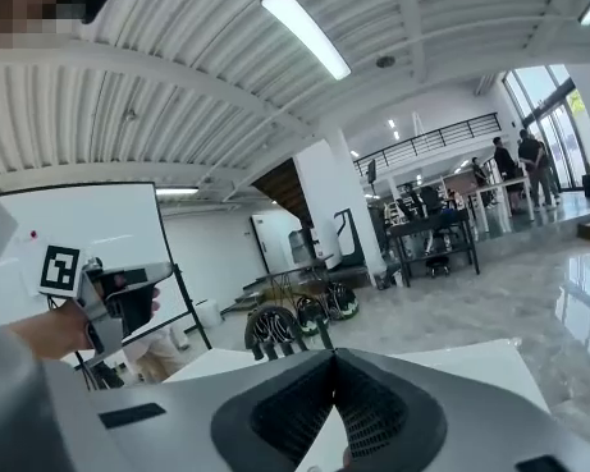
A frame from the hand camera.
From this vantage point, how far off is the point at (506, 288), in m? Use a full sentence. The camera sees the point at (506, 288) at a depth of 1.20m.
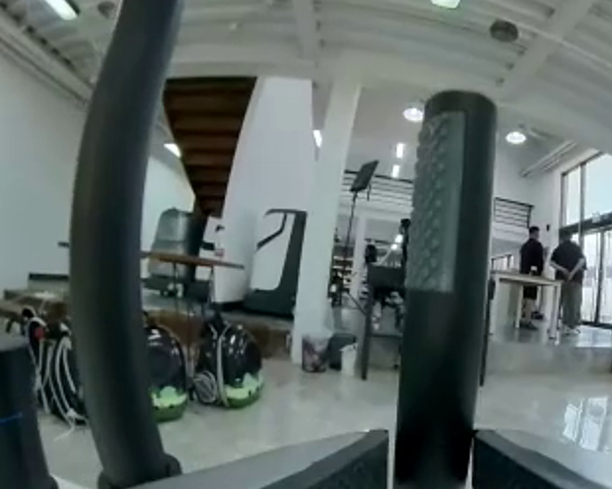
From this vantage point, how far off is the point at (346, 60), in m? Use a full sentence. The camera sees the point at (346, 60) at a depth of 2.85m.
